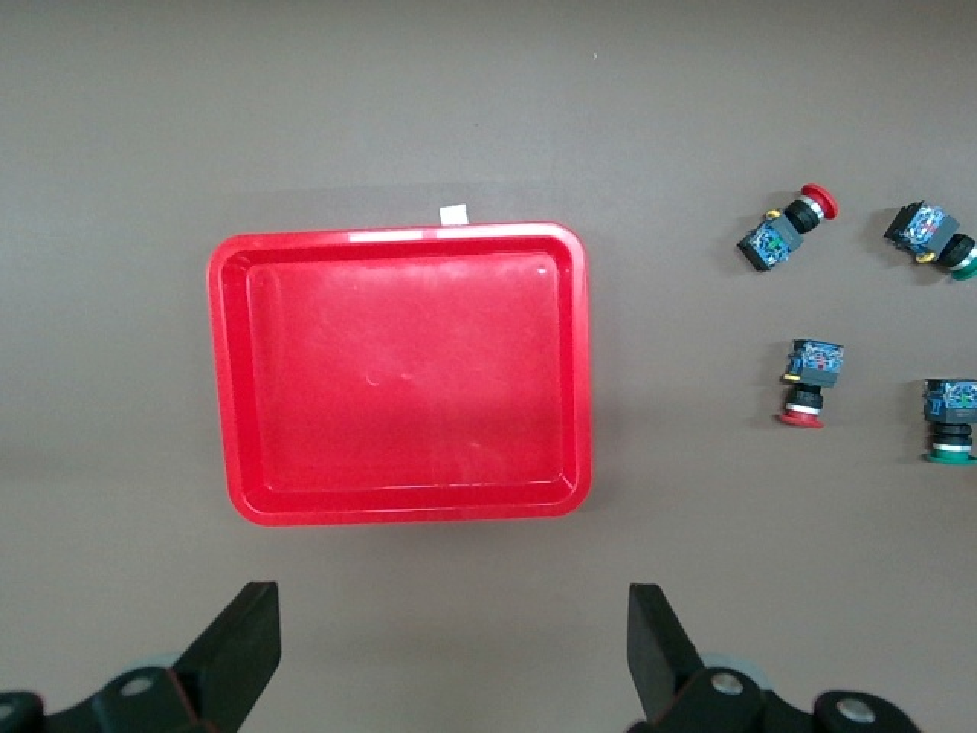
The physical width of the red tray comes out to 0.328 m.
